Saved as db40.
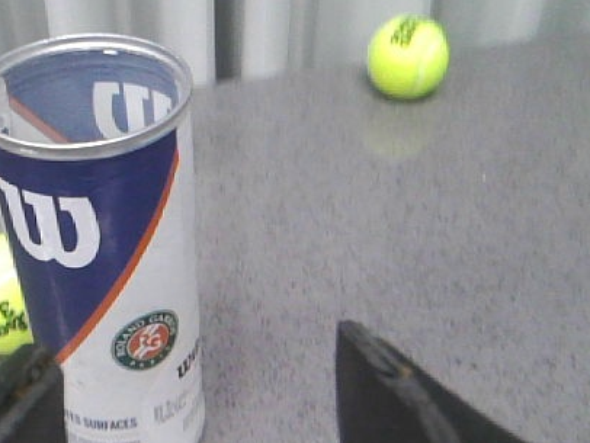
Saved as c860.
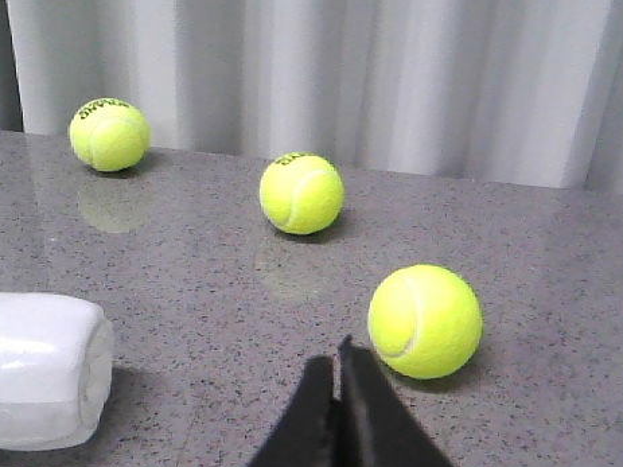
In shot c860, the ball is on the right.
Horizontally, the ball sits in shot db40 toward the right.
